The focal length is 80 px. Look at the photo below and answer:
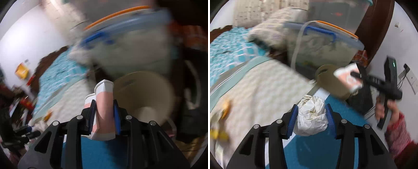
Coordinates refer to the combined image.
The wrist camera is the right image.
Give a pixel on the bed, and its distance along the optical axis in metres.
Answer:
(262, 83), 0.260 metres

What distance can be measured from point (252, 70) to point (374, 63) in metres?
1.271

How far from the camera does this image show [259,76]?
276 millimetres

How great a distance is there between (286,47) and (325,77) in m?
0.322

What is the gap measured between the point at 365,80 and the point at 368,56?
105.7cm

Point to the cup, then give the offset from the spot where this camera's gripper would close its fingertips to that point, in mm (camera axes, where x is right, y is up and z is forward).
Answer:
[348,78], offset (116, 64, 103)

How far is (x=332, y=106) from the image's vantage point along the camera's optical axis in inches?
9.78

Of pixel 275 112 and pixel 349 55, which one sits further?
pixel 349 55

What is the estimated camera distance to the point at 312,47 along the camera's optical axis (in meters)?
0.393

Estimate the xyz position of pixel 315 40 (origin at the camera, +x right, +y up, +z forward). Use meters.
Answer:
(0.015, 0.242, 0.357)

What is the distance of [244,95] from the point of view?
0.212m

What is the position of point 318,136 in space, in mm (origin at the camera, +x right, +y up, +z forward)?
(16, -131, 184)

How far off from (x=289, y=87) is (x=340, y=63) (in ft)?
1.057

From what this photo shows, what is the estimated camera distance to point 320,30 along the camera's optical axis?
0.286 metres

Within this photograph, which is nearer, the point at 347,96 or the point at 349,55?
the point at 347,96

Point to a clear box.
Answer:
[324, 49]

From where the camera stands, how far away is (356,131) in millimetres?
61

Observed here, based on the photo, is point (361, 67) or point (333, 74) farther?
point (361, 67)

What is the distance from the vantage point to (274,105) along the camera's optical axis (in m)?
0.221

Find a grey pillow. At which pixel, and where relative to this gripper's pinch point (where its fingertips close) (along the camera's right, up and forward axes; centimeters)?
[272, 33], offset (-24.4, 36.6, 23.7)

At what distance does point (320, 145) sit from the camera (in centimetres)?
16.8

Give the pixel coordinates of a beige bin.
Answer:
[331,83]
